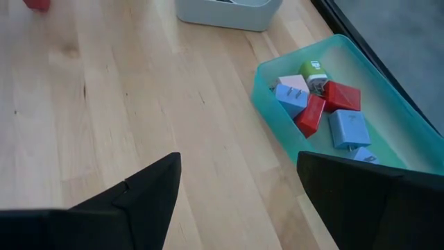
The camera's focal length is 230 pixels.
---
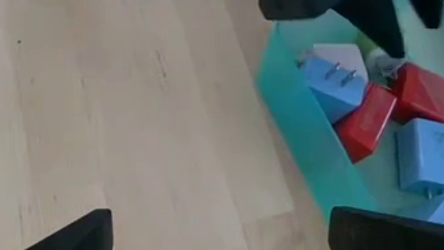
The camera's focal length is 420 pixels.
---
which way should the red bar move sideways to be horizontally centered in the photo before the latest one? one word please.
Left
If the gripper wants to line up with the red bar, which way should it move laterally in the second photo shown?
Right
